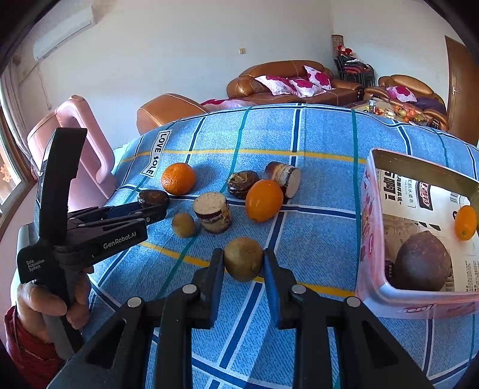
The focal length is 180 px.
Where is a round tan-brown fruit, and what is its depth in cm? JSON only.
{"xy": [243, 253], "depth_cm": 10.7}
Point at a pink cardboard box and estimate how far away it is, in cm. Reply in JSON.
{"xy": [381, 295], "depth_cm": 7.0}
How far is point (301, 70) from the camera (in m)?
2.135
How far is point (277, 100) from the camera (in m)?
1.621
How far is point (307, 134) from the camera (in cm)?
21.4
